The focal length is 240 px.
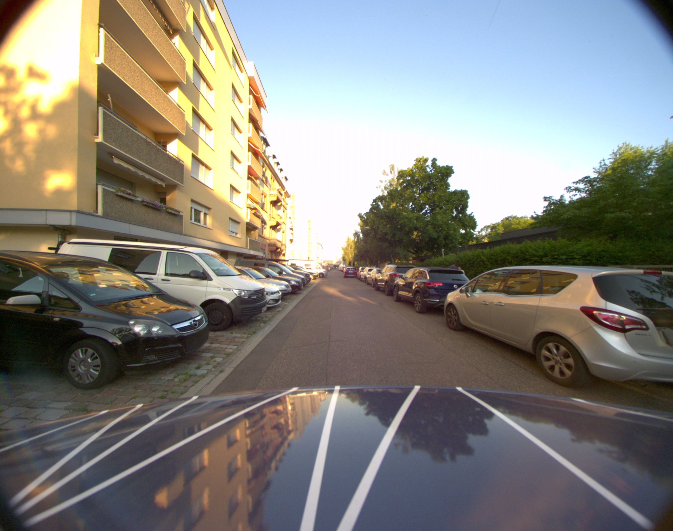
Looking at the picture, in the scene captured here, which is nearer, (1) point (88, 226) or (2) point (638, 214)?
(1) point (88, 226)

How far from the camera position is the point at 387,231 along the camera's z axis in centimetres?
2370

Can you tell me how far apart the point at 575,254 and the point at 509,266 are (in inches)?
101

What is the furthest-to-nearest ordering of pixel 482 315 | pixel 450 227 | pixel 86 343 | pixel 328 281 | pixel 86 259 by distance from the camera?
pixel 328 281 → pixel 450 227 → pixel 86 259 → pixel 482 315 → pixel 86 343

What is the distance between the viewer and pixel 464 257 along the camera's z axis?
15017mm

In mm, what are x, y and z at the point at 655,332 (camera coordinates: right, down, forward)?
(3476, 702, 2584)

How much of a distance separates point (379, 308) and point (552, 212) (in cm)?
903

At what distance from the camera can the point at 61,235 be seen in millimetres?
7590

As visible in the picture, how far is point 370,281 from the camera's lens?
19.1 meters

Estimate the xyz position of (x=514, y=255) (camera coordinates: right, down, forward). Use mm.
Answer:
(7807, -545, 10437)

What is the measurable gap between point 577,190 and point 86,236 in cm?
1974

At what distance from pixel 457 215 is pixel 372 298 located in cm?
1578

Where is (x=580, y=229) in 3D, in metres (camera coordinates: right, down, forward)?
(10.88, -1.74, 10.59)

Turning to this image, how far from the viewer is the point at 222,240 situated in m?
18.0

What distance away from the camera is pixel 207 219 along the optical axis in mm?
16235

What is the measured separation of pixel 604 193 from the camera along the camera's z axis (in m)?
8.92

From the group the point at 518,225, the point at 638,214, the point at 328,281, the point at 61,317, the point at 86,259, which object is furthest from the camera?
the point at 518,225

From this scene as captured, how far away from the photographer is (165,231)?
11442 mm

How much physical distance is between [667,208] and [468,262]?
7.31 metres

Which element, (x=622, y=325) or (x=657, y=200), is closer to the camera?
(x=622, y=325)

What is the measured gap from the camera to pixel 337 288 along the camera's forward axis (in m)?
17.5

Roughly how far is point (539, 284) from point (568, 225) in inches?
413

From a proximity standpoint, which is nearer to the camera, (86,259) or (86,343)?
(86,343)
